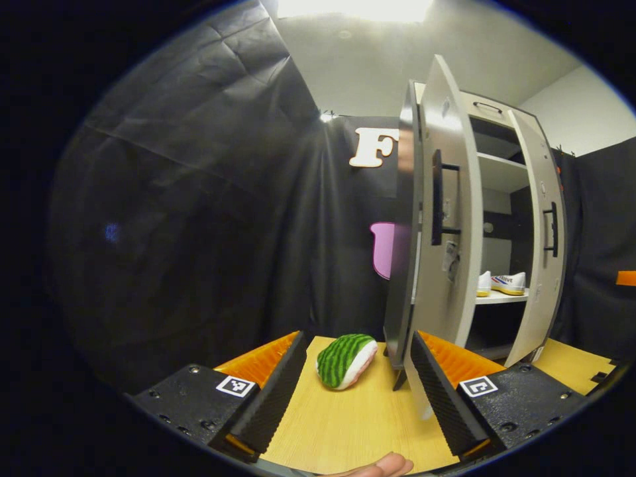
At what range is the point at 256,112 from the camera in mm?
536

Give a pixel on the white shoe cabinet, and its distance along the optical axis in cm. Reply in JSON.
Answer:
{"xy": [499, 175], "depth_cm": 47.7}

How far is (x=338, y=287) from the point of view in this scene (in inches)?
41.98

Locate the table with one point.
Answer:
(353, 424)

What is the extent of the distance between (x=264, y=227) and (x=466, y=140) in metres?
0.665

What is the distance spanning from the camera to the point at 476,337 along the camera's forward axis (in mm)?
486

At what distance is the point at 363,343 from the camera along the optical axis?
583mm

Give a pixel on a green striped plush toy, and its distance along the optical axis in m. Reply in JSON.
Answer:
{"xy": [346, 360], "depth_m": 0.518}

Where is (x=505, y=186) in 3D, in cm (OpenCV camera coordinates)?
(68.5, -23.2, 53.4)

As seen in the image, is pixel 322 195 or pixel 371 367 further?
pixel 322 195

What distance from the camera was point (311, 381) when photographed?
50.0 centimetres

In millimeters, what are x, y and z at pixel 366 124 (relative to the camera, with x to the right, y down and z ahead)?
(247, -747, 1035)

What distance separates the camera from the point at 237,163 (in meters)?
0.525

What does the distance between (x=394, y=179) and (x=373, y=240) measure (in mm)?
368

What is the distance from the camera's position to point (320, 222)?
1084mm

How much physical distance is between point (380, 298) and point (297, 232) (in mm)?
563

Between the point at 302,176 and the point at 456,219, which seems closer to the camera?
the point at 456,219

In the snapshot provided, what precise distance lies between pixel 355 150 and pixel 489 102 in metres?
0.750

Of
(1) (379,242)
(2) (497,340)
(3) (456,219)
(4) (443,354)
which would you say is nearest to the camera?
(4) (443,354)

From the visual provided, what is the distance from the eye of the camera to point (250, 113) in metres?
0.514
